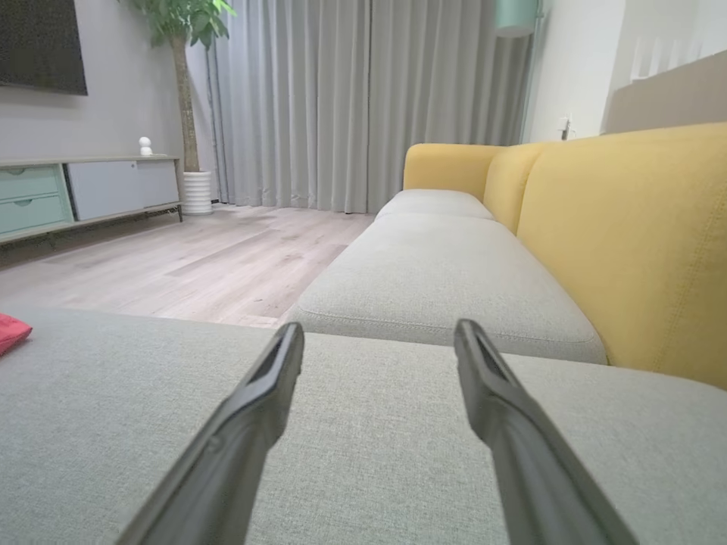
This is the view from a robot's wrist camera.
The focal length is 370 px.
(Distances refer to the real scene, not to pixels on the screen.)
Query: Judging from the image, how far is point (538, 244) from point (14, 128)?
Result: Roughly 2.76 m.
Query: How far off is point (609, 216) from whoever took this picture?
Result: Close to 0.72 m.
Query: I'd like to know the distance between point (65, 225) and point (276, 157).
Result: It comes to 2.12 m.
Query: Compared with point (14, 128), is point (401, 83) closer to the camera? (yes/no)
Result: No
